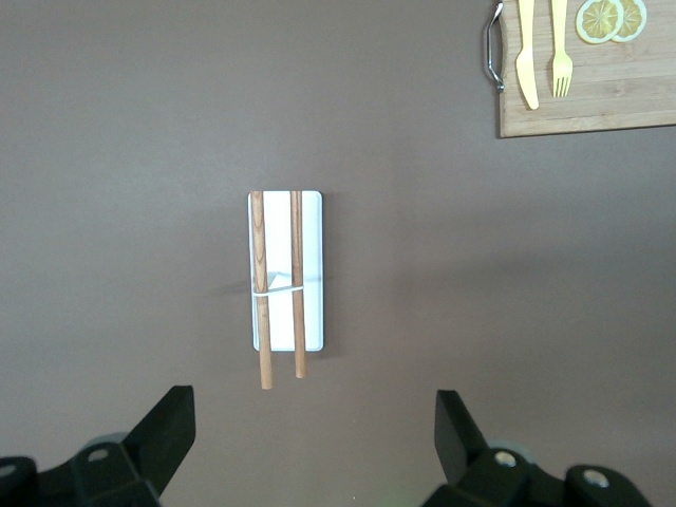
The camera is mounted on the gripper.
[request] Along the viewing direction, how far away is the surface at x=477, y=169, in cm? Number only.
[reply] 58.7
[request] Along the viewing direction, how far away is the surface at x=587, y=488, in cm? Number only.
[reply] 9.2
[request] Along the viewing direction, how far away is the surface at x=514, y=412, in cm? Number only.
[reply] 64.7
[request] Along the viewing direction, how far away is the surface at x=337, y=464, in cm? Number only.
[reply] 66.0
